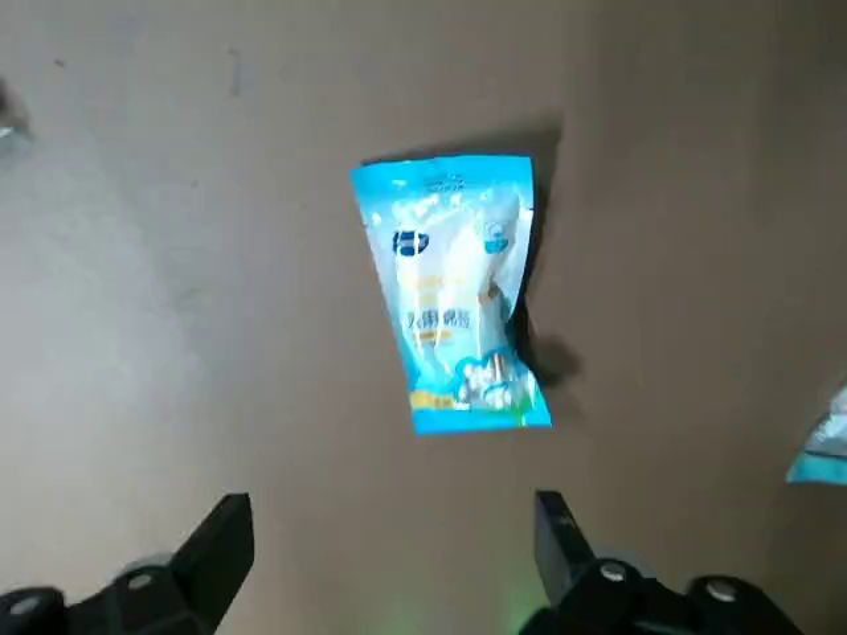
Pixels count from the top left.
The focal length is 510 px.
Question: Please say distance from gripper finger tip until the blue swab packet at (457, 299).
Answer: Approx. 0.150 m

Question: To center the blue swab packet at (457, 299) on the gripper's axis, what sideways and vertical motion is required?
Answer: Right: 0.026 m and up: 0.050 m

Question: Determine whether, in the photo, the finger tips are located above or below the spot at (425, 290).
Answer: Below

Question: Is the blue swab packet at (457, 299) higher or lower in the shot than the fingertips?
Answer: Higher

